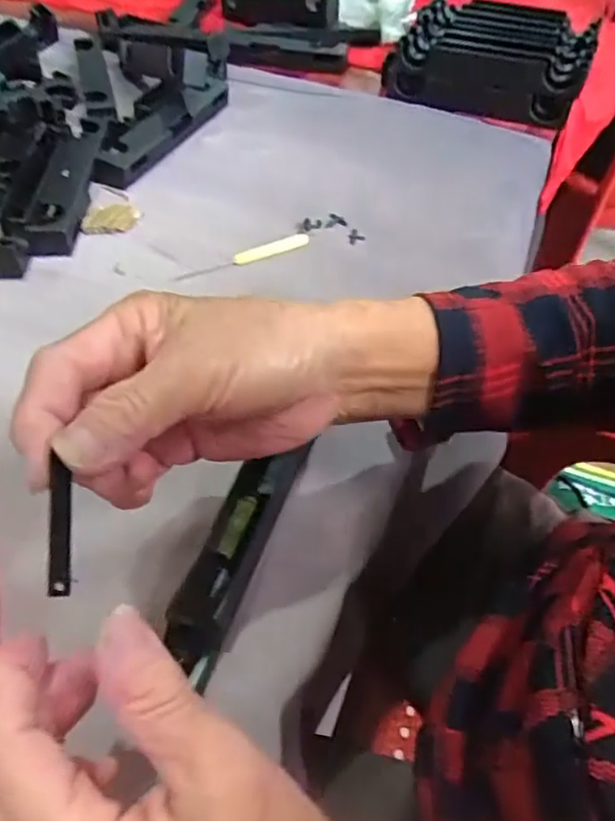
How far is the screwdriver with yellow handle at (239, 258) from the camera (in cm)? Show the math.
Opposite edges: (174, 281), (309, 237)
True size: about 11.2 cm
Size in the image = sqrt((309 - 174)^2 + (281 - 237)^2) = 142 px
Focal length: about 600 px
Depth = focal length * true size / size in the image = 600 * 11.2 / 142 = 47.3 cm
